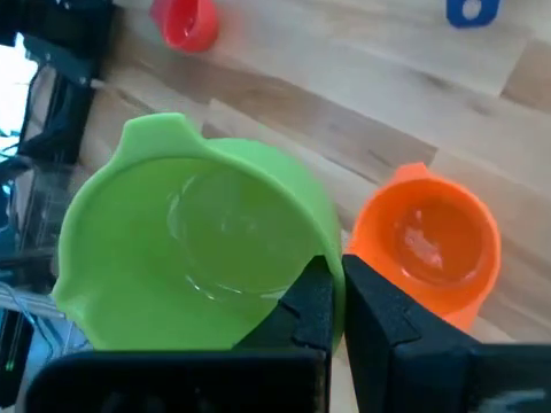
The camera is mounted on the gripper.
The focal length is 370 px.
estimated 3D distance, the surface at (393, 215) to the surface at (361, 76) (cm) = 11.7
the surface at (434, 117) distance from lens (cm) = 25.5
the surface at (272, 359) distance from lens (cm) = 3.5
additional distance the surface at (361, 76) beyond the surface at (393, 215) (cm) = 4.3
camera-to-surface at (92, 23) distance (cm) = 48.2
depth of the surface at (292, 251) (cm) = 13.2
depth of the surface at (111, 238) (cm) = 12.1
the surface at (434, 117)–the surface at (92, 23) distance (cm) = 44.2
